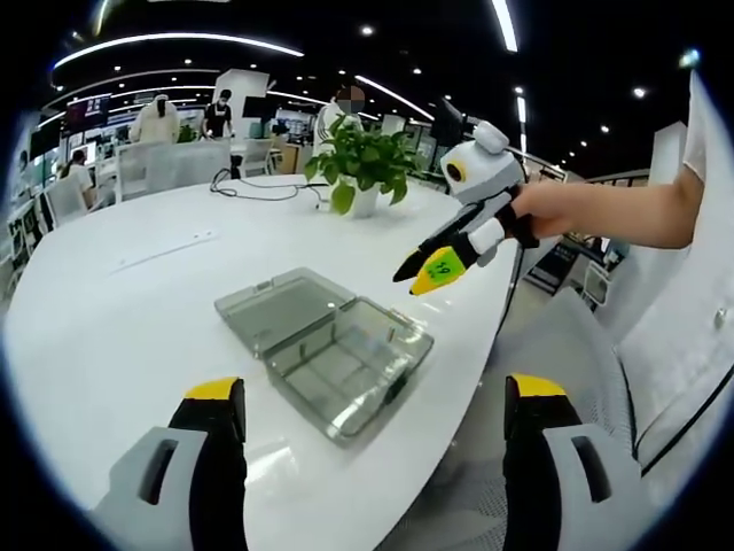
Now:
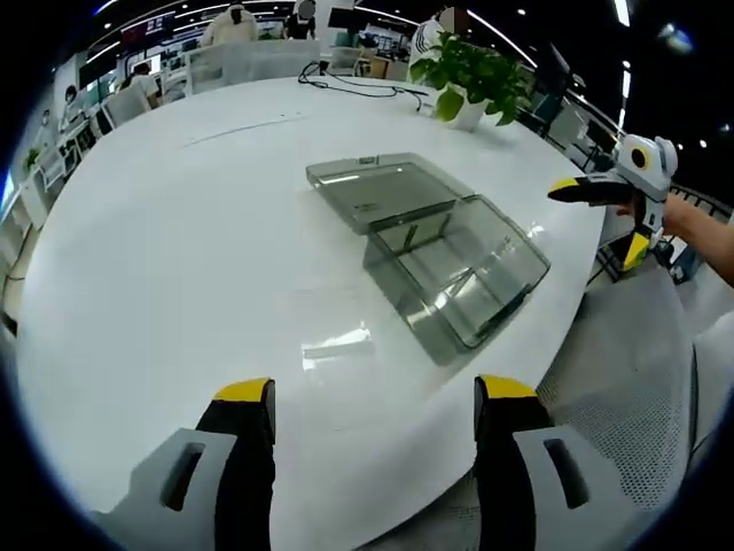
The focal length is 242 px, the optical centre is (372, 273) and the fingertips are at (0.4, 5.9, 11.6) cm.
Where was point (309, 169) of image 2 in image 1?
[216, 303]
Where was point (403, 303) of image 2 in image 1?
[301, 410]
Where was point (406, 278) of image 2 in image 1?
[298, 394]
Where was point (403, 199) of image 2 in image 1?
[293, 318]
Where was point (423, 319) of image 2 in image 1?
[315, 420]
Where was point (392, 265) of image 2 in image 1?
[286, 384]
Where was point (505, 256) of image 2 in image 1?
[393, 343]
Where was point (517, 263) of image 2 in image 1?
[404, 347]
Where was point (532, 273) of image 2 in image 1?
[417, 352]
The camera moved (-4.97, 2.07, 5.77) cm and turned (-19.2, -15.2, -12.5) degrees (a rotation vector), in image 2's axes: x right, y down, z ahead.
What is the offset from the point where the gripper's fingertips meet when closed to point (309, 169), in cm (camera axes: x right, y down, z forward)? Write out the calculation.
Match in image 1: (216, 303)
Lens distortion: too large to triangulate
Estimated depth ≈ 23.4 cm
Right of the camera ≈ -6.7 cm
Down from the camera ≈ -11.1 cm
From the fingertips = (right, down, depth) − fingertips = (-6.7, -11.1, 23.4) − (0.4, 5.9, 11.6) = (-7.1, -17.0, 11.8) cm
Is that point where the fingertips would close? no
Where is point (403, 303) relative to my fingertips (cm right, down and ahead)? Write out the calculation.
Match in image 1: (301, 410)
Lens distortion: too large to triangulate
Estimated depth ≈ 17.6 cm
Right of the camera = (x − centre x) × depth / focal length = (403 − 372) × 17.6 / 242 = 2.3 cm
Down from the camera = (y − centre y) × depth / focal length = (303 − 273) × 17.6 / 242 = 2.2 cm
From the fingertips = (right, down, depth) − fingertips = (2.3, 2.2, 17.6) − (0.4, 5.9, 11.6) = (1.9, -3.7, 6.0) cm
Is that point where the fingertips would close? no
